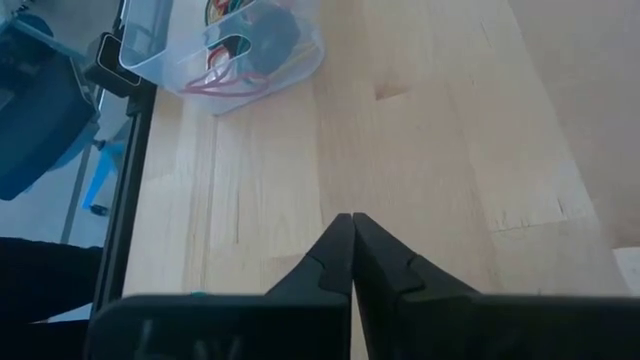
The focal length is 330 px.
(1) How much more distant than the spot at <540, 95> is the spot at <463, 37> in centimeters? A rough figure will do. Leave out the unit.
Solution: 3
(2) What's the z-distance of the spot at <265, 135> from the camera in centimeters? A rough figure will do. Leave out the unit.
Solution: 26
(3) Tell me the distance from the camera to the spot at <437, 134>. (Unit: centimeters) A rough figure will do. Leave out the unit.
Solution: 20
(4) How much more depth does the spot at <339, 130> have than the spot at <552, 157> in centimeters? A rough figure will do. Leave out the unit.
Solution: 6
